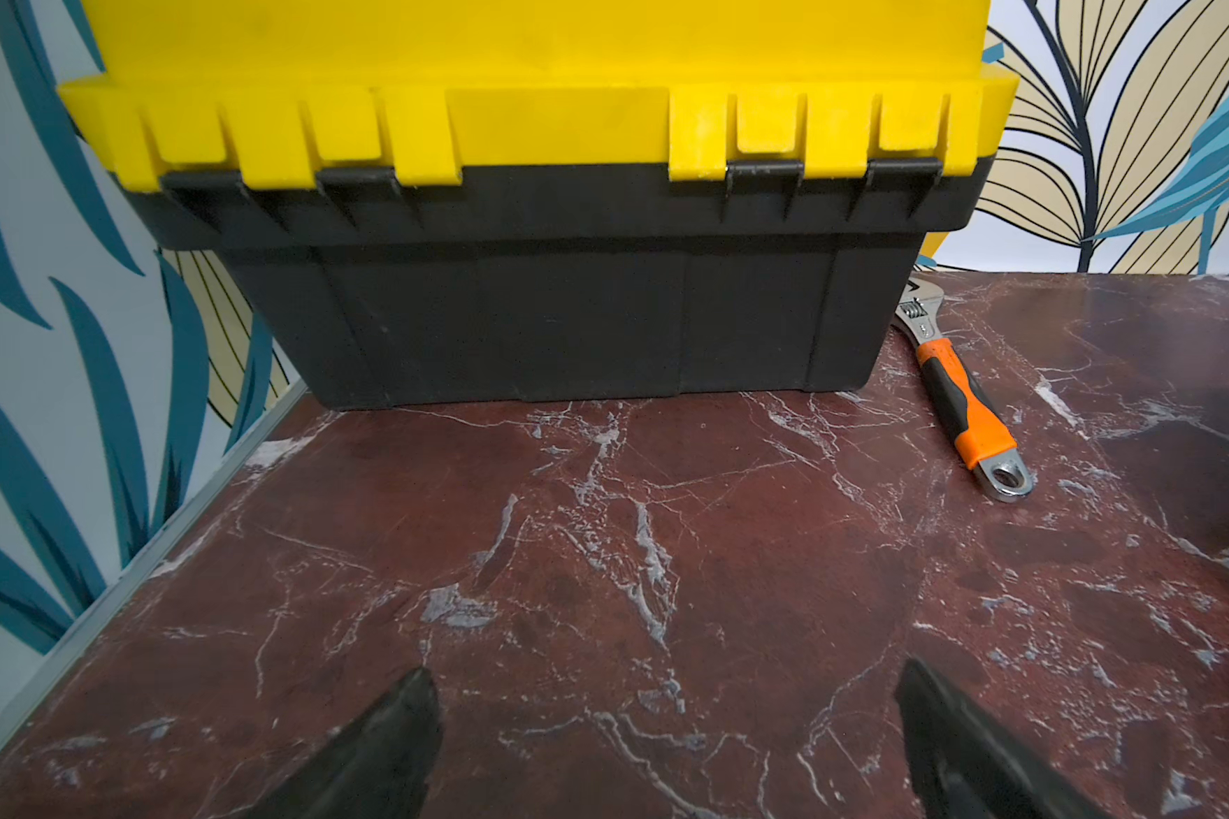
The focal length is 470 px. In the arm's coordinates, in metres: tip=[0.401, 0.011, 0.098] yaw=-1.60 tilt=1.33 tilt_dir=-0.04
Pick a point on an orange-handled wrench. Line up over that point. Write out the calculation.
Orange-handled wrench: pixel (979, 435)
Spot straight below the gripper: (660, 802)
Gap right in the image ≈ 0.166 m
Gap up in the image ≈ 0.144 m
Image right, in the arm's axes = (cos(yaw), sin(yaw)) = (cos(-1.60), sin(-1.60)) = (-0.029, -1.000)
Image up, in the arm's axes = (-sin(yaw), cos(yaw)) = (1.000, -0.029)
Move = gap right · image right + gap up · image up = 0.166 · (-0.029, -1.000) + 0.144 · (1.000, -0.029) = (0.139, -0.170) m
New position = tip + move = (0.401, 0.011) + (0.139, -0.170) = (0.540, -0.159) m
Distance to move = √(0.139² + (-0.170)²) = 0.220 m
Lined up before the move (within 0.02 m)? 0.220 ≥ 0.02, so no
